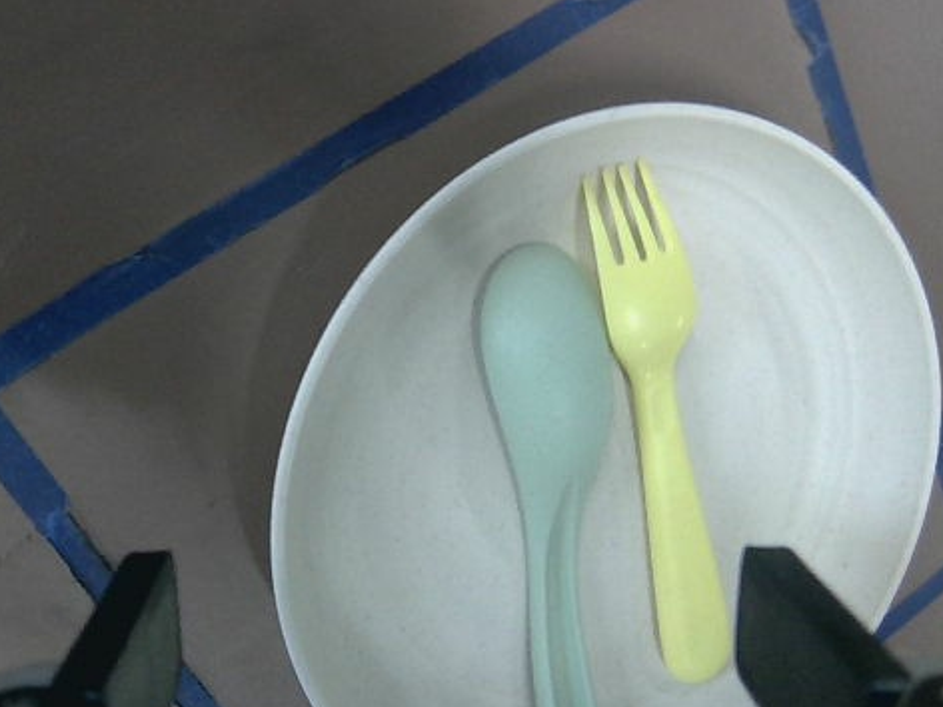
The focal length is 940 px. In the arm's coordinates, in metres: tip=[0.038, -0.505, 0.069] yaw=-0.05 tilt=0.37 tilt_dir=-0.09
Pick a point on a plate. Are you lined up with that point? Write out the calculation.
Plate: at (810, 396)
Where the gripper would land: (328, 437)
Gap right in the image ≈ 0.153 m
Gap up in the image ≈ -0.007 m (measured parallel to the ground, though from here the point appears above the landing spot)
Image right, in the arm's axes = (cos(yaw), sin(yaw)) = (cos(-0.05), sin(-0.05)) = (0.999, -0.050)
Image up, in the arm's axes = (-sin(yaw), cos(yaw)) = (0.050, 0.999)
Move = gap right × image right + gap up × image up = 0.153 × (0.999, -0.050) + (-0.007) × (0.050, 0.999) = (0.152, -0.015) m
New position = tip + move = (0.038, -0.505) + (0.152, -0.015) = (0.190, -0.520) m
Distance to move = √(0.152² + (-0.015)²) = 0.153 m
Lined up (within 0.02 m)? 0.153 ≥ 0.02, so no
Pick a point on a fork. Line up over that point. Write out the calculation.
Fork: at (642, 262)
Where the gripper would land: (328, 437)
Gap right in the image ≈ 0.082 m
Gap up in the image ≈ 0.039 m
Image right, in the arm's axes = (cos(yaw), sin(yaw)) = (cos(-0.05), sin(-0.05)) = (0.999, -0.050)
Image up, in the arm's axes = (-sin(yaw), cos(yaw)) = (0.050, 0.999)
Move = gap right × image right + gap up × image up = 0.082 × (0.999, -0.050) + 0.039 × (0.050, 0.999) = (0.084, 0.035) m
New position = tip + move = (0.038, -0.505) + (0.084, 0.035) = (0.122, -0.470) m
Distance to move = √(0.084² + 0.035²) = 0.091 m
Lined up to begin with (within 0.02 m)? 0.091 ≥ 0.02, so no
